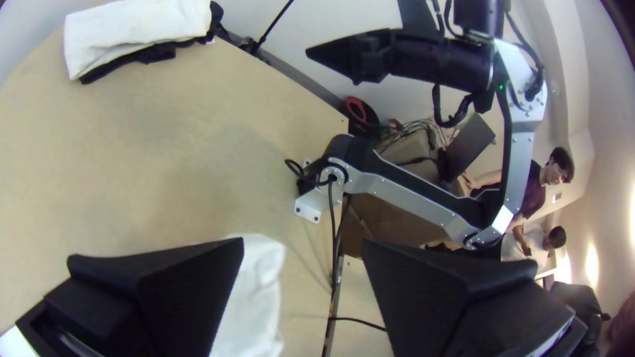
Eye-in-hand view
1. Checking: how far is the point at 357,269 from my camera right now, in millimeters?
I'd estimate 432 millimeters.
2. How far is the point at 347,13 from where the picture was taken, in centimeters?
Around 139.4 centimeters.
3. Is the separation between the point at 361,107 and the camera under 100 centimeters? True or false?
false
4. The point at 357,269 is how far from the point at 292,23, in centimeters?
They're about 178.4 centimeters apart.
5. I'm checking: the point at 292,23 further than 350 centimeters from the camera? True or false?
false
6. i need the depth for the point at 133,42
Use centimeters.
Approximately 24.0 centimeters.
